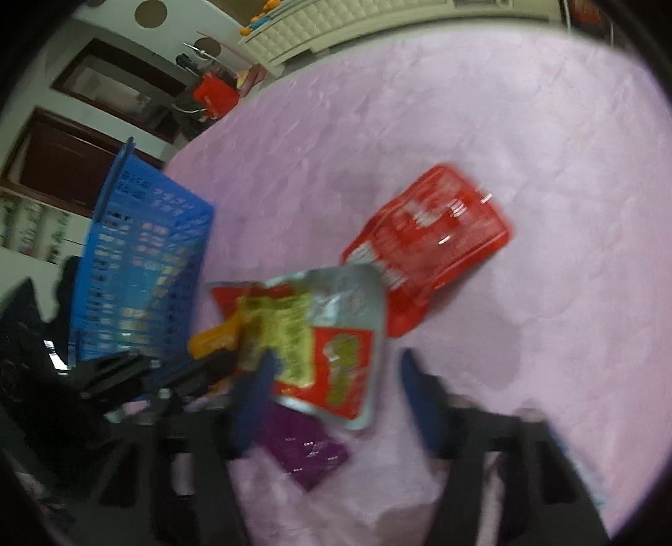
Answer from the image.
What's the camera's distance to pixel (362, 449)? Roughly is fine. Looks like 12 centimetres.
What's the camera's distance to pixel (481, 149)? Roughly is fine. Looks like 12 centimetres.
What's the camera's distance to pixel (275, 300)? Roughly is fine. Looks like 17 centimetres.
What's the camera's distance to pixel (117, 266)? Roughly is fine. Looks like 16 centimetres.
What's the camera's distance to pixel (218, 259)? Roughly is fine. Looks like 23 centimetres.
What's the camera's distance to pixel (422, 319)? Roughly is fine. Looks like 12 centimetres.
